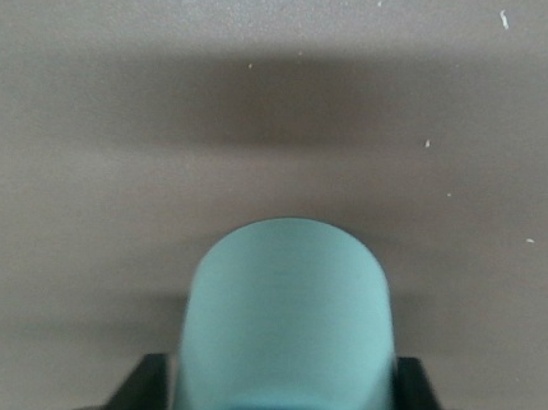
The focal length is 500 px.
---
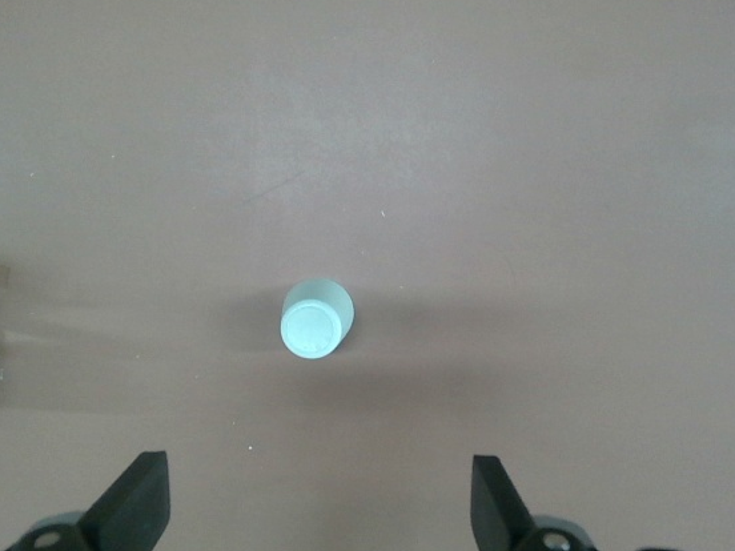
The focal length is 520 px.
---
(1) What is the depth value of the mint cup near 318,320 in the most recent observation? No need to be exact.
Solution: 47 cm
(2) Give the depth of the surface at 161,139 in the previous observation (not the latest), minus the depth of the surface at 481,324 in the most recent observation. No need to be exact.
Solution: -39 cm
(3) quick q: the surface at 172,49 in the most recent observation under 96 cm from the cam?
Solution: yes
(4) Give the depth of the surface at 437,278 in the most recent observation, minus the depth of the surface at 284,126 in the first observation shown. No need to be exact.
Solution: 38 cm
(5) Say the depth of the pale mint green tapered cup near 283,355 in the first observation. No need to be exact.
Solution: 12 cm
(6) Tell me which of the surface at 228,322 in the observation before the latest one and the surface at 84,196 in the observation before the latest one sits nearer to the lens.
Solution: the surface at 228,322 in the observation before the latest one
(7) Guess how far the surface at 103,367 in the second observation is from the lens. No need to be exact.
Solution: 56 cm
